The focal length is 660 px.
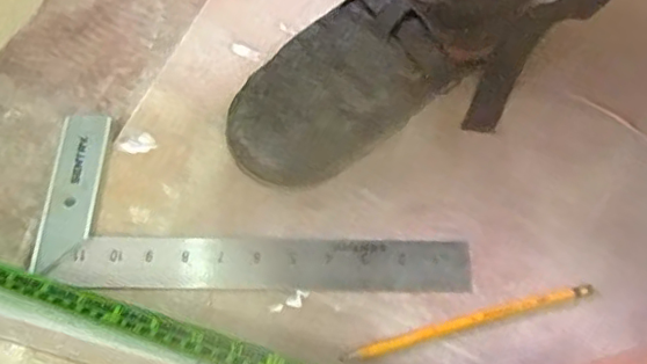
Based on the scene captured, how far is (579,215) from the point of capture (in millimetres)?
482

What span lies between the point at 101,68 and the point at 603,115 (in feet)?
1.357

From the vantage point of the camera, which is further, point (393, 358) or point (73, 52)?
point (73, 52)

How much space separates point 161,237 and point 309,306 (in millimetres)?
119

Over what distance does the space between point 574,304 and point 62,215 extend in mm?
362

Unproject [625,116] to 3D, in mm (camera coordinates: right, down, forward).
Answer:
(235, -51, 517)

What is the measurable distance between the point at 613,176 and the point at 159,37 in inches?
15.37

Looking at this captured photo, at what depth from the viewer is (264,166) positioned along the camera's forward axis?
46.8 centimetres

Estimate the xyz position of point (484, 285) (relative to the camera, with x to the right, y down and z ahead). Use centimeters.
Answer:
(11.0, 7.1, 45.5)

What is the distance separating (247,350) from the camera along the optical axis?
38.4cm

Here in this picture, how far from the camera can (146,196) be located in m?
0.496

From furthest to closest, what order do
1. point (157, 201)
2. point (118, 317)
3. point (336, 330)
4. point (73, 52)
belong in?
point (73, 52), point (157, 201), point (336, 330), point (118, 317)

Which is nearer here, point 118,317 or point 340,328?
point 118,317

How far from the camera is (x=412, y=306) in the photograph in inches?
17.69

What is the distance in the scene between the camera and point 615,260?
0.459 metres

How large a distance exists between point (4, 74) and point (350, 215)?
1.064 feet

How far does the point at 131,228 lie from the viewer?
0.481 meters

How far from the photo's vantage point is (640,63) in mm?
528

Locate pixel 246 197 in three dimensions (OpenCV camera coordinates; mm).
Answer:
(-57, 12, 491)

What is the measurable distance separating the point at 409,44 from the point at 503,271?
0.560 feet

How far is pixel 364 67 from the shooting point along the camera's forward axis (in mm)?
475

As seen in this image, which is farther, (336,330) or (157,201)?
(157,201)

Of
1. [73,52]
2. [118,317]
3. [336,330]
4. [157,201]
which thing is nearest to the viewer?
[118,317]
